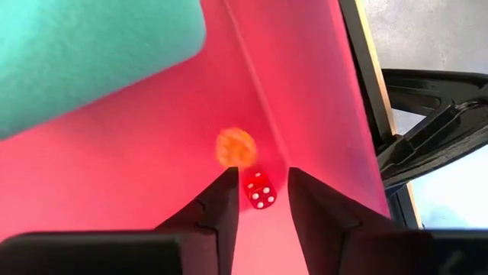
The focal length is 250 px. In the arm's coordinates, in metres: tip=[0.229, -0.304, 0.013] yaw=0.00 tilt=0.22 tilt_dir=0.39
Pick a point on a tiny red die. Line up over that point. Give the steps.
Tiny red die: pixel (259, 190)
Where the gripper would land: (258, 166)
Error right in the picture: about 0.000 m
Error up in the picture: about -0.011 m
Picture right, in the arm's axes = (cos(yaw), sin(yaw)) = (cos(0.00), sin(0.00)) = (1.000, 0.000)
Picture up, in the arm's axes = (-sin(yaw), cos(yaw)) = (0.000, 1.000)
Move = error right * picture right + error up * picture up = 0.000 * (1.000, 0.000) + (-0.011) * (0.000, 1.000) = (0.000, -0.011) m
Goal = tip + move = (0.229, -0.304) + (0.000, -0.011) = (0.229, -0.315) m
Length of the move = sqrt(0.000^2 + (-0.011)^2) = 0.011 m
Already lined up (within 0.02 m)? 0.011 < 0.02, so yes
